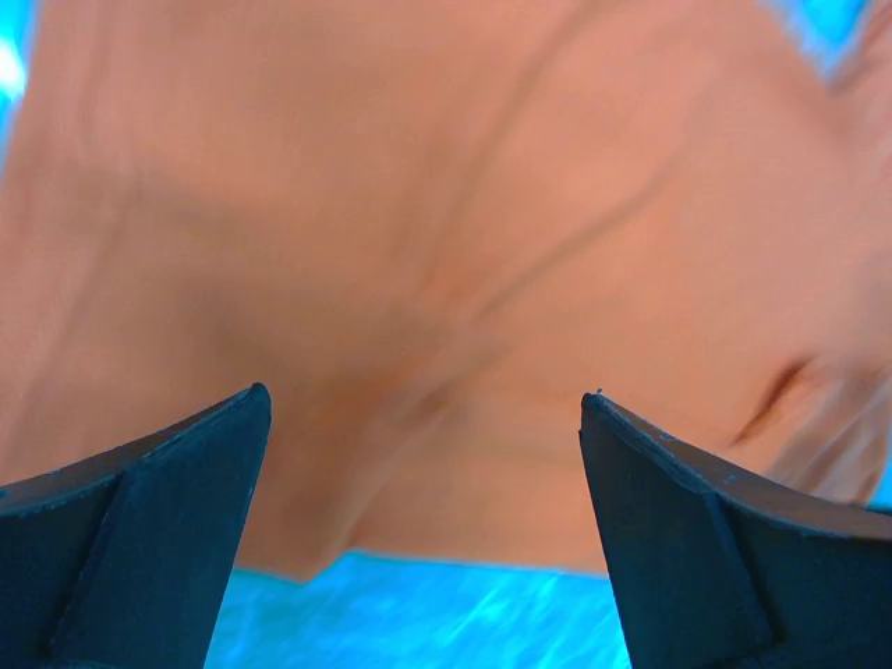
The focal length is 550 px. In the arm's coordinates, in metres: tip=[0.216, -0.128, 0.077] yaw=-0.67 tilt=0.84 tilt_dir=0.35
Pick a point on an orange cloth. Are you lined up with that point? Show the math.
Orange cloth: at (441, 219)
Spot straight below the gripper: (336, 353)
Gap right in the image ≈ 0.044 m
Gap up in the image ≈ 0.051 m
Image right, in the arm's axes = (cos(yaw), sin(yaw)) = (cos(-0.67), sin(-0.67)) = (0.784, -0.621)
Image up, in the arm's axes = (-sin(yaw), cos(yaw)) = (0.621, 0.784)
Move = gap right × image right + gap up × image up = 0.044 × (0.784, -0.621) + 0.051 × (0.621, 0.784) = (0.066, 0.013) m
New position = tip + move = (0.216, -0.128) + (0.066, 0.013) = (0.282, -0.115) m
Distance to move = √(0.066² + 0.013²) = 0.067 m
Lined up (within 0.02 m)? 0.067 ≥ 0.02, so no
